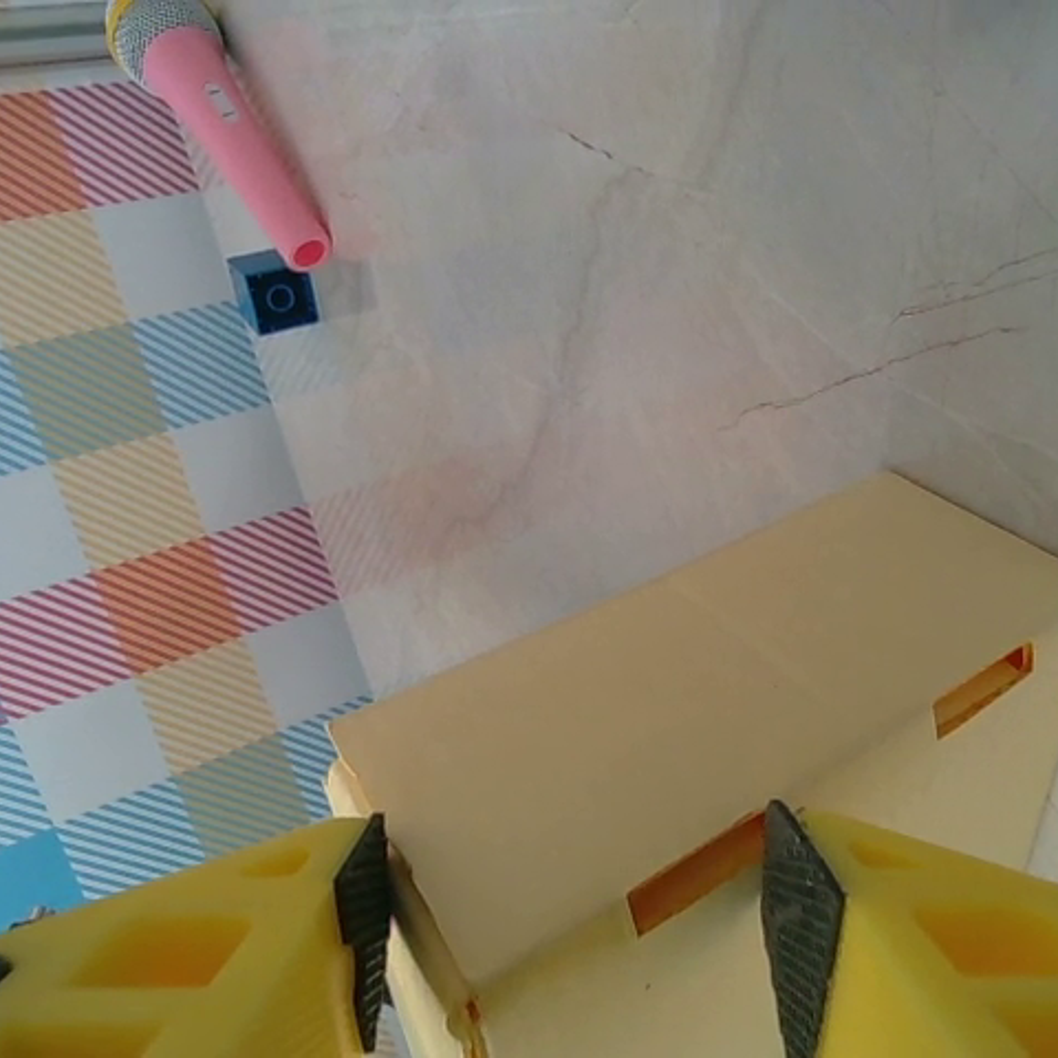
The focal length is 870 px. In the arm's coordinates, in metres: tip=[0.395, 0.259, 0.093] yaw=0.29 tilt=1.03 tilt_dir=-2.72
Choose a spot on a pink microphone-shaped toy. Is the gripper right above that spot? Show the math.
Pink microphone-shaped toy: pixel (166, 42)
Going straight down, the gripper lands at: (578, 858)
Offset right in the picture ≈ -0.438 m
Offset up in the picture ≈ 0.059 m
Picture right, in the arm's axes = (cos(yaw), sin(yaw)) = (cos(0.29), sin(0.29)) = (0.958, 0.286)
Picture up, in the arm's axes = (-sin(yaw), cos(yaw)) = (-0.286, 0.958)
Move = offset right · picture right + offset up · picture up = -0.438 · (0.958, 0.286) + 0.059 · (-0.286, 0.958) = (-0.436, -0.069) m
Target = tip + move = (0.395, 0.259) + (-0.436, -0.069) = (-0.041, 0.190) m
Distance to move = √((-0.436)² + (-0.069)²) = 0.441 m
Lined up (within 0.02 m)? 0.441 ≥ 0.02, so no
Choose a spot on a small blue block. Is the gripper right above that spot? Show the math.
Small blue block: pixel (274, 296)
Going straight down, the gripper lands at: (578, 858)
Offset right in the picture ≈ -0.393 m
Offset up in the picture ≈ -0.053 m (as if seen from straight overhead; perspective puts the point's pixel above the landing spot)
Picture right, in the arm's axes = (cos(yaw), sin(yaw)) = (cos(0.29), sin(0.29)) = (0.958, 0.286)
Picture up, in the arm's axes = (-sin(yaw), cos(yaw)) = (-0.286, 0.958)
Move = offset right · picture right + offset up · picture up = -0.393 · (0.958, 0.286) + (-0.053) · (-0.286, 0.958) = (-0.361, -0.163) m
Target = tip + move = (0.395, 0.259) + (-0.361, -0.163) = (0.034, 0.096) m
Distance to move = √((-0.361)² + (-0.163)²) = 0.396 m
Lined up (within 0.02 m)? 0.396 ≥ 0.02, so no
